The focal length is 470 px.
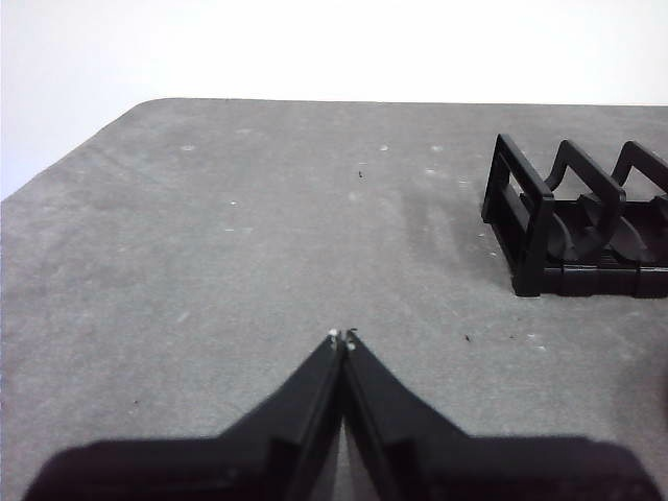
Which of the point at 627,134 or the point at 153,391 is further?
the point at 627,134

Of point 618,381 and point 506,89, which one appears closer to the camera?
point 618,381

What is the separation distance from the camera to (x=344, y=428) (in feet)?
0.40

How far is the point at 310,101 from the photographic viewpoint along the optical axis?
0.73 meters

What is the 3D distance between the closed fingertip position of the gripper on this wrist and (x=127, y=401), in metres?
0.18

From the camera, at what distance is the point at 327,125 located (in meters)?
0.64

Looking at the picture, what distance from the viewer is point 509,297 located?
1.100 feet

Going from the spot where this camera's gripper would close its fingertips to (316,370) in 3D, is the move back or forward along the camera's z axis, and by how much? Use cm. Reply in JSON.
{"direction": "back", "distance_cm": 2.7}

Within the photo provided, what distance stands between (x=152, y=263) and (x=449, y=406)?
24.3cm

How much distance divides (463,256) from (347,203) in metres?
0.13

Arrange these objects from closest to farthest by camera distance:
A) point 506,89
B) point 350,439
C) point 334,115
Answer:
point 350,439 < point 334,115 < point 506,89

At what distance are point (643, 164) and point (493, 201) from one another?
0.370 ft

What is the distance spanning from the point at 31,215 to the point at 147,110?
0.32 m

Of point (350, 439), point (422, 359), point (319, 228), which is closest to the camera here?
point (350, 439)

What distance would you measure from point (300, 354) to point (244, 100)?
553mm

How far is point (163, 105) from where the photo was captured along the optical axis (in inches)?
28.32

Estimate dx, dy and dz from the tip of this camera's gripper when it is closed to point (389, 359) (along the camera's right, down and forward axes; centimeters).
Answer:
(2.9, 3.9, 15.3)

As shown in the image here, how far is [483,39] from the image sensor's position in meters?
0.68

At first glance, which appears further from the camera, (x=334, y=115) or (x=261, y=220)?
(x=334, y=115)

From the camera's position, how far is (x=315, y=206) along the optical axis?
44.8 cm

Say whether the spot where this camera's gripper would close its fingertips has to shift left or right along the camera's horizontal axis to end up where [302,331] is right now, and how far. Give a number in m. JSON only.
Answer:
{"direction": "left", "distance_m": 0.026}

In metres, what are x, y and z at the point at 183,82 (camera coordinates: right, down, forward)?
(-0.244, -0.259, 0.732)

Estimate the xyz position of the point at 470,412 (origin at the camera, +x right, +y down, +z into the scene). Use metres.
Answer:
(0.069, 0.087, 0.255)

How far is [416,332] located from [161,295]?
179 mm

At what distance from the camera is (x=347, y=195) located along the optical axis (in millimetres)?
465

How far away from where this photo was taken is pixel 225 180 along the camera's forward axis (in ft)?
1.62

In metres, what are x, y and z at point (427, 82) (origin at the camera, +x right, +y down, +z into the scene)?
(0.129, -0.255, 0.719)
